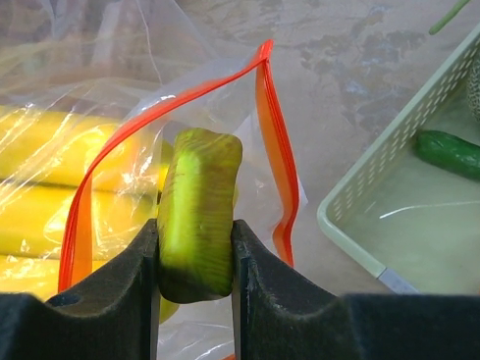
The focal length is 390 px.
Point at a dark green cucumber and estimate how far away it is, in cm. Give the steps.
Position in the image: (444, 150)
Endpoints: (457, 174), (469, 142)
Apparent size = √((469 − 457)² + (174 − 142)²) = 34 px
Real size ≈ 2.9 cm
Distance from the camera = focal length × real size / apparent size = 390 × 2.9 / 34 = 33.3 cm
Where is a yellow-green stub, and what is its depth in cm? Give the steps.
Position in the image: (195, 216)
Endpoints: (190, 302), (204, 130)
Apparent size = √((204 − 190)² + (302 − 130)²) = 173 px
Real size ≈ 5.3 cm
Distance from the camera = focal length × real size / apparent size = 390 × 5.3 / 173 = 11.9 cm
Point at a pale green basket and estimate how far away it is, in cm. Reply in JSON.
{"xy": [344, 206], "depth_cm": 33.3}
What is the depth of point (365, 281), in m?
0.347
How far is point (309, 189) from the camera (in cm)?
38.9
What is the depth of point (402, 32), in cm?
40.8
